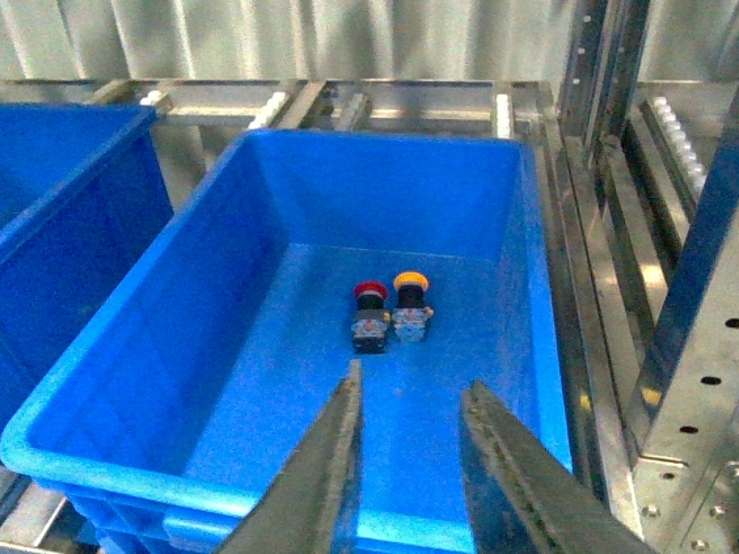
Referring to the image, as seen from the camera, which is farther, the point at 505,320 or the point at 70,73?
the point at 70,73

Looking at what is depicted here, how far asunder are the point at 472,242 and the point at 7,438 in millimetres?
533

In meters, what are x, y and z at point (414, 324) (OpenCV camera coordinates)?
(0.049, 0.052, 0.573)

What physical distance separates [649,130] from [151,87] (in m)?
1.001

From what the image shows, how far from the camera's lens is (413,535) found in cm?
25.6

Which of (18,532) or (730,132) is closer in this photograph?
(730,132)

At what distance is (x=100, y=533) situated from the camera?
0.368 meters

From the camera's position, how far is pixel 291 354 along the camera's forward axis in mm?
571

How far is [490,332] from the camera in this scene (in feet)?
1.939

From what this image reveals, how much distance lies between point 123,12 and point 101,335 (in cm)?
96.5

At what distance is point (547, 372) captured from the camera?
325 millimetres

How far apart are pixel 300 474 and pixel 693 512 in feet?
1.531

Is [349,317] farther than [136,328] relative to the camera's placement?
Yes

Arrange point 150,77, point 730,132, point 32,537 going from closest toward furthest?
point 730,132 → point 32,537 → point 150,77

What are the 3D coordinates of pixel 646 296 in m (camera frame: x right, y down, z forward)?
(0.338, 0.024, 0.634)

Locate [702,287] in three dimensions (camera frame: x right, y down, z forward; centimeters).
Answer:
(19.3, 0.6, 29.9)

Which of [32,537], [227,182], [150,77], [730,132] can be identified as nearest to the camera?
[730,132]

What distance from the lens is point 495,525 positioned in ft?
0.257

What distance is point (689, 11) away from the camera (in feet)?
3.085

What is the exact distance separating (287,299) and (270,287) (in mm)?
35

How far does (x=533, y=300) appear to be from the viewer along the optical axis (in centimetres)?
38.4

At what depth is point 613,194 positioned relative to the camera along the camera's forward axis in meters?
0.832

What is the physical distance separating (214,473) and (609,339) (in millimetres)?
419
